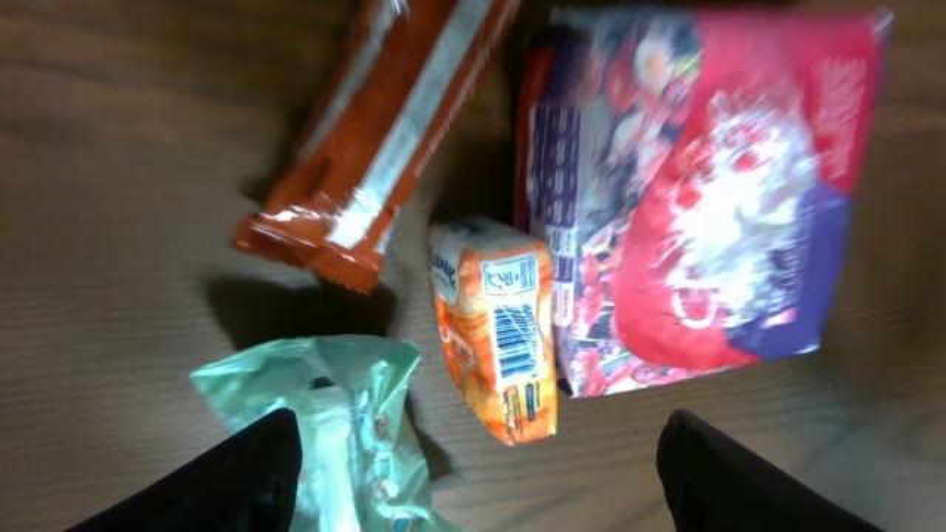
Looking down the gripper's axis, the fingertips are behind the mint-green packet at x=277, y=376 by 5.6 cm.
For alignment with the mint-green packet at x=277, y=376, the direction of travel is left.
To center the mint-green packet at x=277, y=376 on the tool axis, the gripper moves 6.6 cm left and 3.1 cm down.
